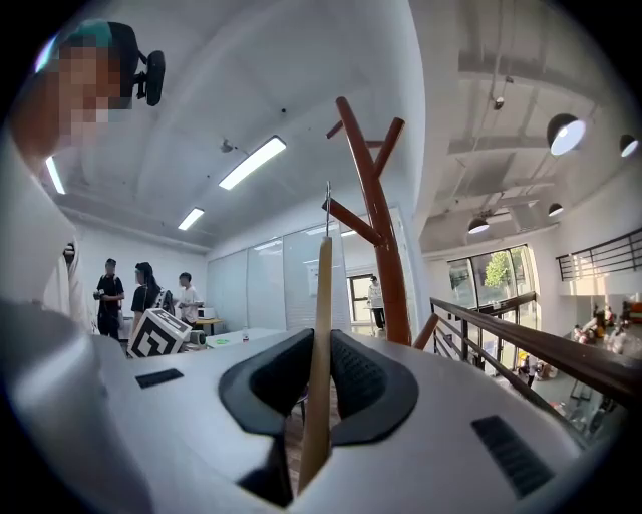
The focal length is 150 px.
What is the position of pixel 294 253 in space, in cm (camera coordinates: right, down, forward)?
(-50.1, -6.3, 267.8)

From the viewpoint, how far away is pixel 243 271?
328.6 centimetres

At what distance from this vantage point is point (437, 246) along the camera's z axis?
4.06 meters

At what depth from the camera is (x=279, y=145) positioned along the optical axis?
1457 millimetres

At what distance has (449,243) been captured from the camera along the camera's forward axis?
12.795 ft

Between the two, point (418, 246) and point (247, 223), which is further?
point (247, 223)

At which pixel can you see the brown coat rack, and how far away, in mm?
[383,242], 198 mm

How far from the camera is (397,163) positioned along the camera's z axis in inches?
80.37

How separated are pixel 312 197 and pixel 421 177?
1.94 meters

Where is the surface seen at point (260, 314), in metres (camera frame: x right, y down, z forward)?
(-1.262, 1.173, 2.847)

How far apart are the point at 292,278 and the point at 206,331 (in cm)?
273.1

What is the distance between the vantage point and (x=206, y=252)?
4.46m

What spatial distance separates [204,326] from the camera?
2966 millimetres

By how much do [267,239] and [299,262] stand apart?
3.249 ft

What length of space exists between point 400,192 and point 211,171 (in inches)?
138.15

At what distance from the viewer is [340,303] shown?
2179 mm

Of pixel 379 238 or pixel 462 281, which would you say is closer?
pixel 379 238

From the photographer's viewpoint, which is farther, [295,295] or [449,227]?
[449,227]

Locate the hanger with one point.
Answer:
(321, 301)
